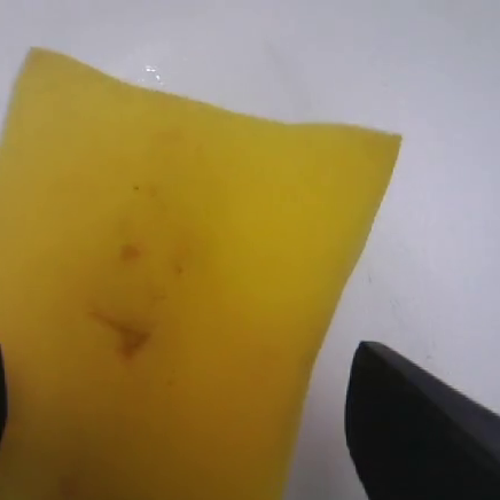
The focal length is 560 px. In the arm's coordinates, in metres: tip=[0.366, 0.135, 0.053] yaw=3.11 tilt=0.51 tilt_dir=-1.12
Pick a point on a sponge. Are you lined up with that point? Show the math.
Sponge: pixel (159, 286)
Spot straight below the gripper: (187, 401)
Offset right in the image: about -0.007 m
Offset up in the image: about 0.027 m
Image right, in the arm's axes = (cos(yaw), sin(yaw)) = (cos(3.11), sin(3.11)) = (-1.000, 0.032)
Image up, in the arm's axes = (-sin(yaw), cos(yaw)) = (-0.032, -1.000)
Move = offset right * image right + offset up * image up = -0.007 * (-1.000, 0.032) + 0.027 * (-0.032, -1.000) = (0.006, -0.027) m
Goal = tip + move = (0.366, 0.135) + (0.006, -0.027) = (0.372, 0.108) m
Distance to move = sqrt(0.006^2 + (-0.027)^2) = 0.028 m
Lined up (within 0.02 m)? 0.028 >= 0.02, so no
